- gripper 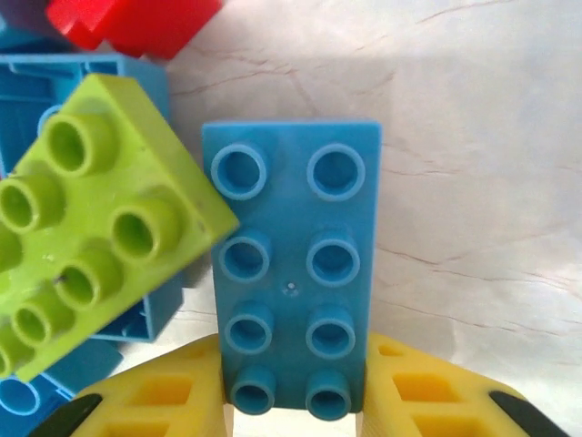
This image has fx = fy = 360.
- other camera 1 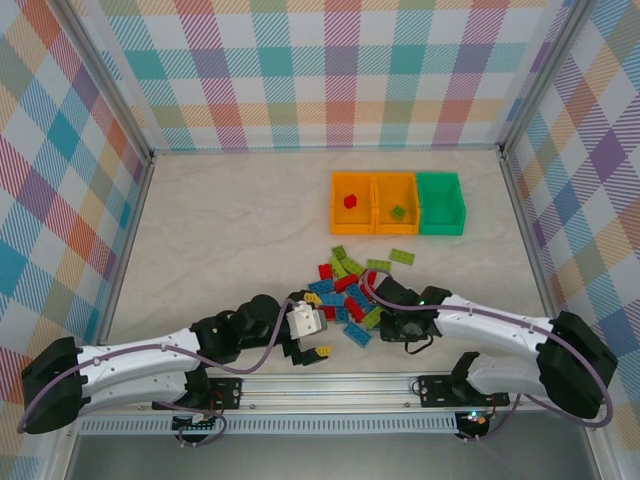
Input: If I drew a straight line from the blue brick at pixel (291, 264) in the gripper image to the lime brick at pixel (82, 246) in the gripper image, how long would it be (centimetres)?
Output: ~3.8 centimeters
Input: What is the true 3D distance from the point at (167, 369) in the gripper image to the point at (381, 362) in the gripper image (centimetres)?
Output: ~4.4 centimeters
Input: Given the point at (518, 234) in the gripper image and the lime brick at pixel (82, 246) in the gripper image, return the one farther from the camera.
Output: The point at (518, 234) in the gripper image
